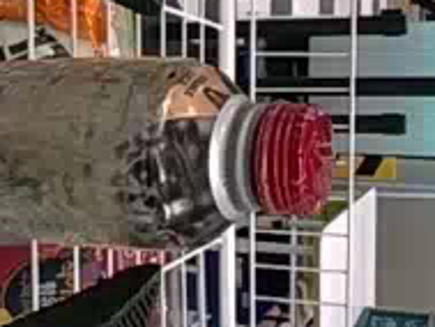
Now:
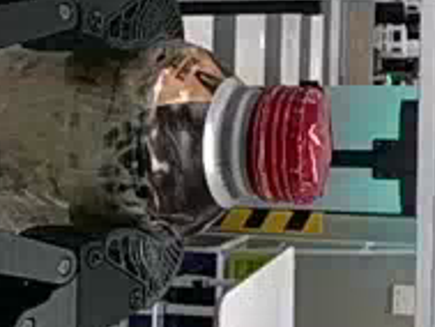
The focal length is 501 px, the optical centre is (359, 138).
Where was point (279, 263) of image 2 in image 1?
[361, 206]
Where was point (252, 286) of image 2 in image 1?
[344, 224]
